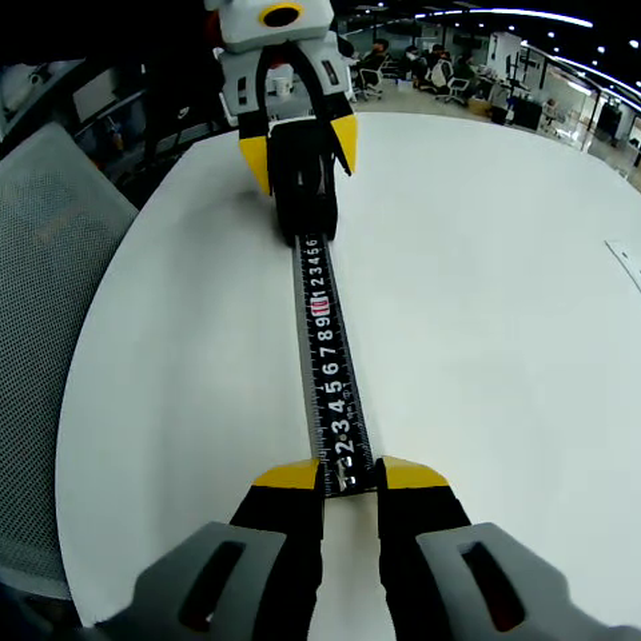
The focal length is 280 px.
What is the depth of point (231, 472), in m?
0.12
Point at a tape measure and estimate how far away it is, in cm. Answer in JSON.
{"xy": [341, 441], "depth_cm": 12.1}
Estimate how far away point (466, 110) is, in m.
3.25
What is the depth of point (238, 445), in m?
0.13
